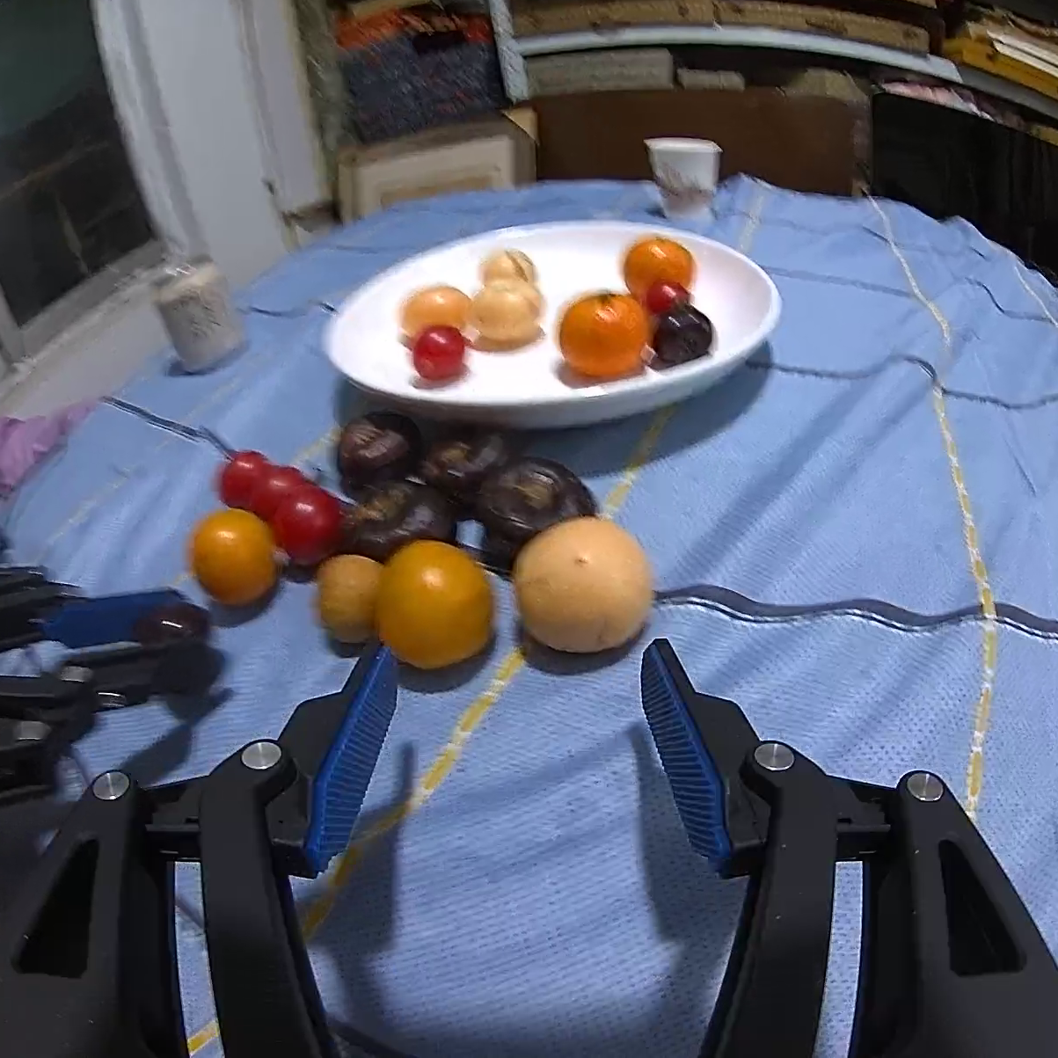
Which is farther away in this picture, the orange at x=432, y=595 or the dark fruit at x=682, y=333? The dark fruit is the farther one.
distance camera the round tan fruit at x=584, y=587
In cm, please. The round tan fruit at x=584, y=587 sits about 14.4 cm away.
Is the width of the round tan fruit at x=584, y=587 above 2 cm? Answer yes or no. Yes.
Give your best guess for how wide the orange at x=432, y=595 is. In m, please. About 0.034 m.
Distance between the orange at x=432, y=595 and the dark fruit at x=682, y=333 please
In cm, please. Somewhere around 17.6 cm.
